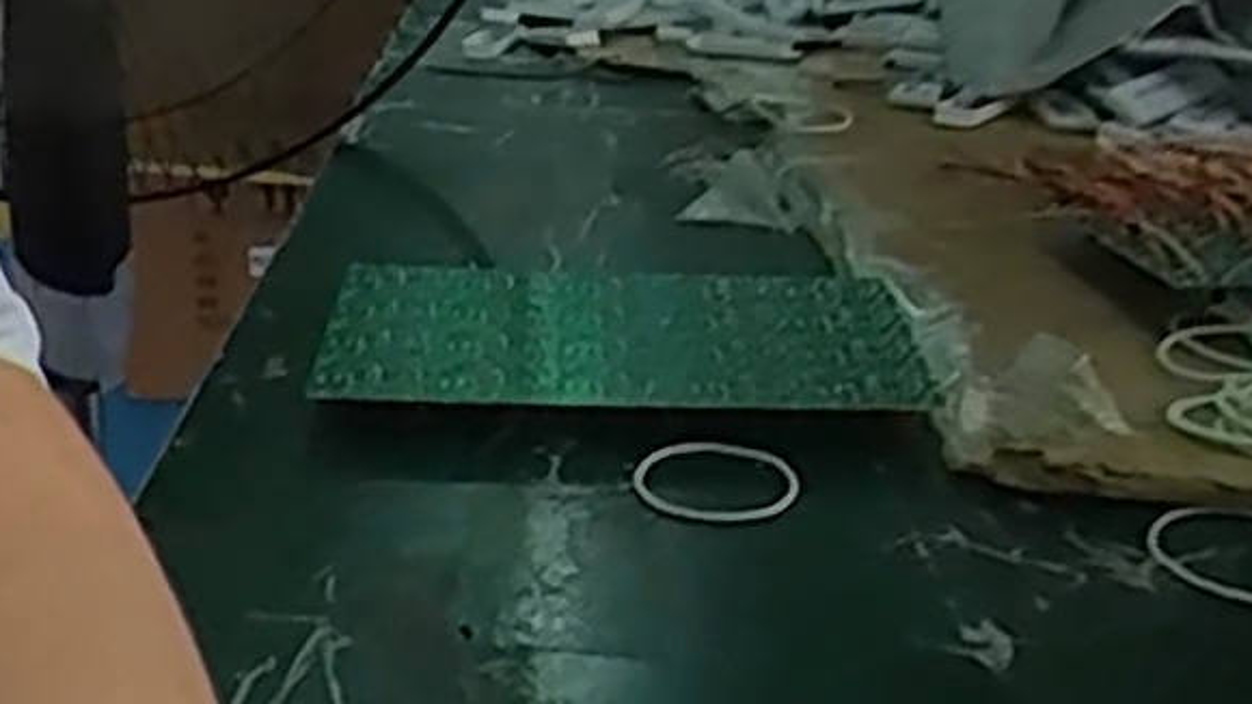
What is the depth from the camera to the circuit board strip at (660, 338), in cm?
50.8
